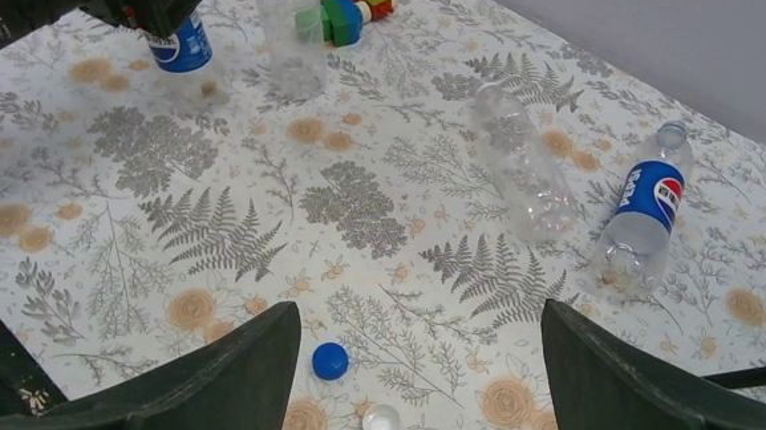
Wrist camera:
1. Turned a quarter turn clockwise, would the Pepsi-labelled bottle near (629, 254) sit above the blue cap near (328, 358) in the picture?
No.
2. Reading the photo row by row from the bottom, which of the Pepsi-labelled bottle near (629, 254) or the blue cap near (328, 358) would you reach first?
The blue cap.
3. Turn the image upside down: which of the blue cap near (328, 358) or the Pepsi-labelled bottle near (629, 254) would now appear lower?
The Pepsi-labelled bottle.
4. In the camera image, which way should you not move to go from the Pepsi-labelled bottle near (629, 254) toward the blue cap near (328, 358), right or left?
Right.
